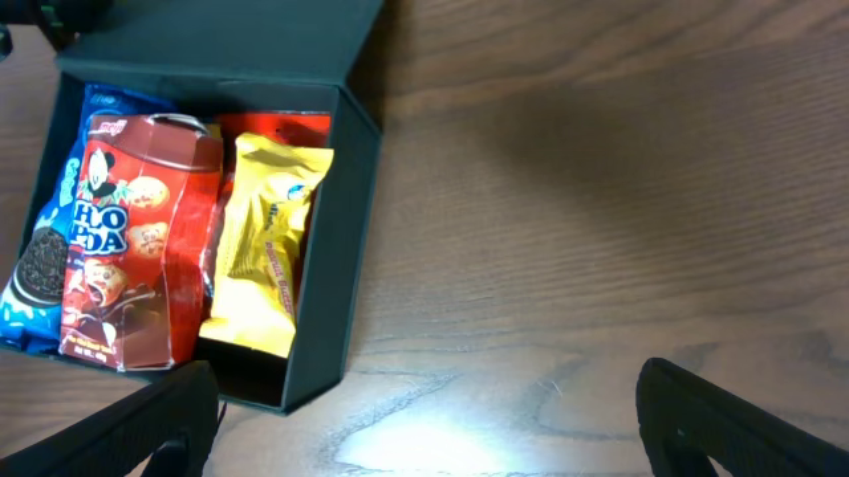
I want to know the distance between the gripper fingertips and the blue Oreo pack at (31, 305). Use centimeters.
Something like 27.1 cm.
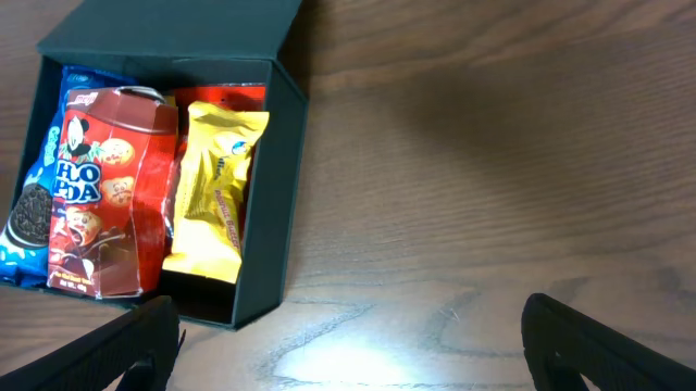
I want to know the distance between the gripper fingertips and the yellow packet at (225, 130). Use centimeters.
Something like 17.7 cm.
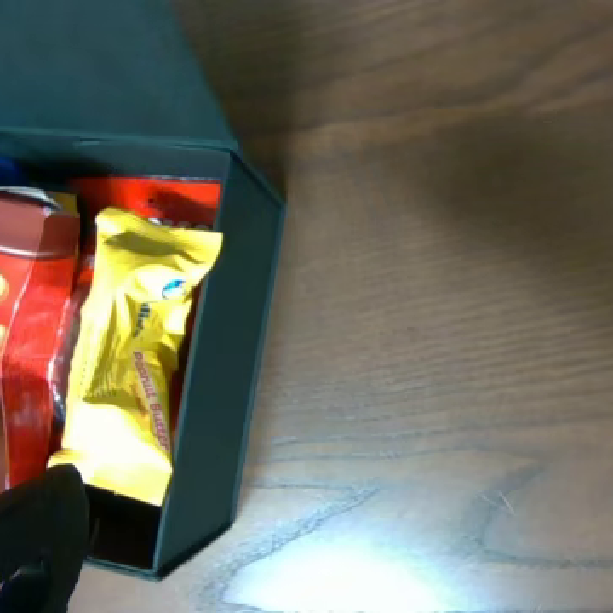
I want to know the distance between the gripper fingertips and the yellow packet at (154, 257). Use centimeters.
Something like 16.8 cm.
